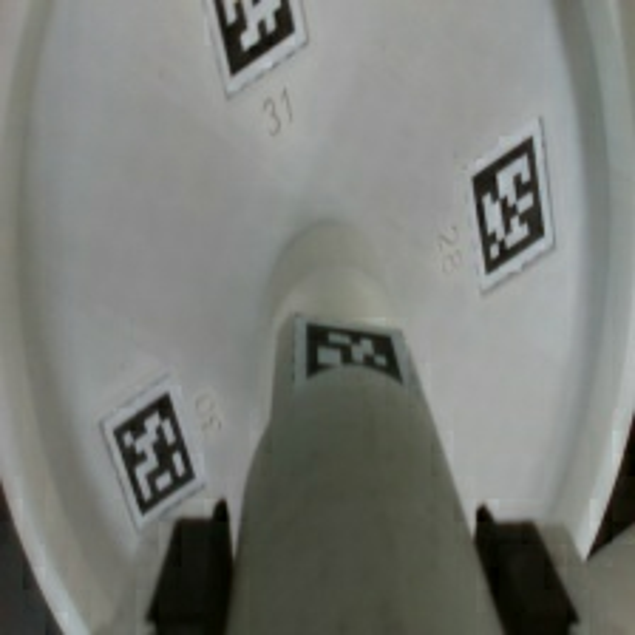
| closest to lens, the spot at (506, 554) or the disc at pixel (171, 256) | the spot at (506, 554) |
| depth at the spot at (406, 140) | 14 centimeters |
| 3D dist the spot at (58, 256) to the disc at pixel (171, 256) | 3 centimeters |
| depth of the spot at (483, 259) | 15 centimeters |
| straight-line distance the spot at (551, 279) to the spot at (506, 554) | 9 centimeters |
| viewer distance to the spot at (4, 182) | 12 centimeters |
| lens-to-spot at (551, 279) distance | 15 centimeters |
